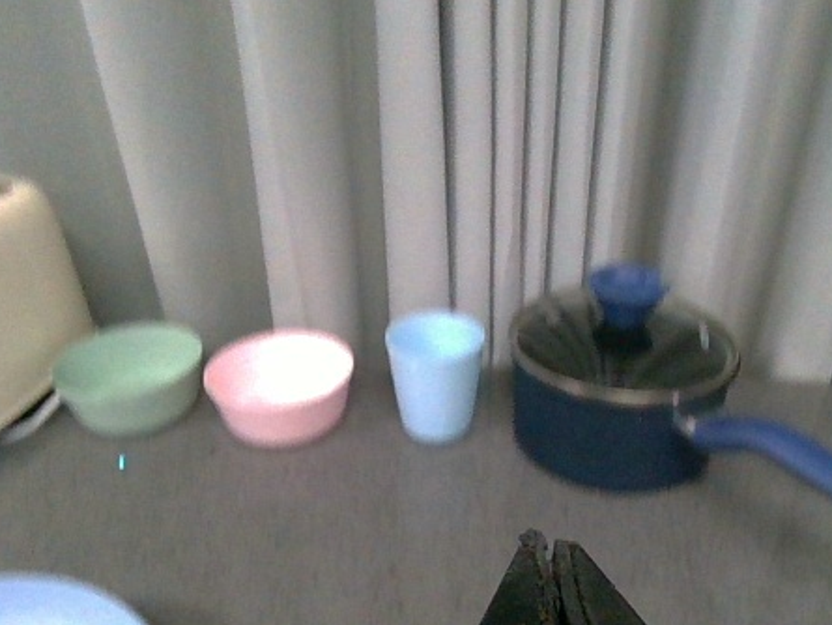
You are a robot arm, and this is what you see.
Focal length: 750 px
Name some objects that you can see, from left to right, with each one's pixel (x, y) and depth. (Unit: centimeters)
green bowl: [141, 377]; 66.0 cm
pink bowl: [277, 388]; 65.8 cm
light blue cup: [436, 356]; 63.3 cm

